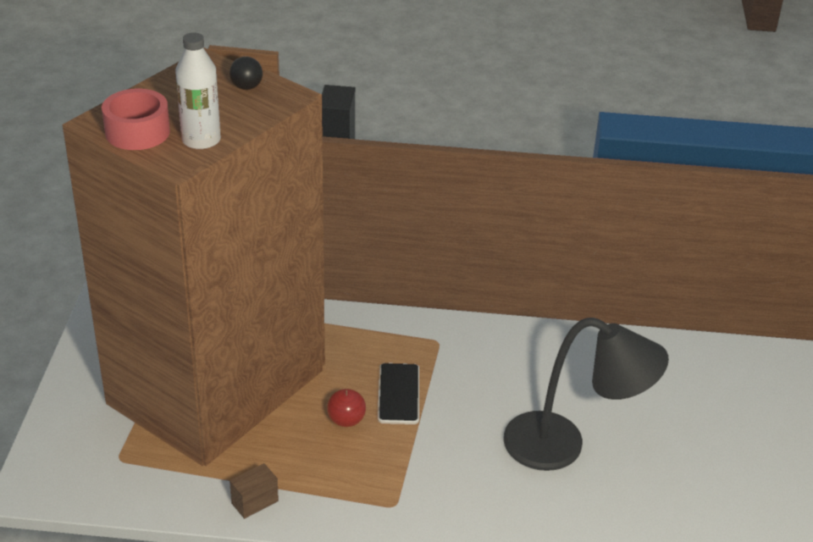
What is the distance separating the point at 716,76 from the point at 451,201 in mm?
2269

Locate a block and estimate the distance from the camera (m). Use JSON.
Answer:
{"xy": [254, 490], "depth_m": 2.212}

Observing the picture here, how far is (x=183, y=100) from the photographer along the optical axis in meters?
1.982

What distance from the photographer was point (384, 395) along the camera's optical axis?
2463mm

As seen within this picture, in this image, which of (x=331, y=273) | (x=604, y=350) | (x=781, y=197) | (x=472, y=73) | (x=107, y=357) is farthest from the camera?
(x=472, y=73)

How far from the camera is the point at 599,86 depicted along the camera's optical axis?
4.715 metres

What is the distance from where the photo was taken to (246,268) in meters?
2.177

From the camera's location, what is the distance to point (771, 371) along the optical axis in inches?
100.67

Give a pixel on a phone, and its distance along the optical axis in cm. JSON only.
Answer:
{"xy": [399, 394], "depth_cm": 246.6}

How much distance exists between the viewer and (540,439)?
237.6cm

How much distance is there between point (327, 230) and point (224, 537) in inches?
35.09

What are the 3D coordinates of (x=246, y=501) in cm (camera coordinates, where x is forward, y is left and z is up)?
(221.4, 26.4, -38.0)

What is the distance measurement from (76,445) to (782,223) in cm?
148.0

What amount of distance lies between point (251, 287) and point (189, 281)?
0.165 m

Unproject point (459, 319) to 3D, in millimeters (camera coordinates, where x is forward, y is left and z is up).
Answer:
(2648, -104, -96)

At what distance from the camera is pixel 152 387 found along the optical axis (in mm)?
2297

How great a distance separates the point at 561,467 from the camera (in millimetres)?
2337

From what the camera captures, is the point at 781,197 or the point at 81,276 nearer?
the point at 781,197

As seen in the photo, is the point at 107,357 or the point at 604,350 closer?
the point at 604,350
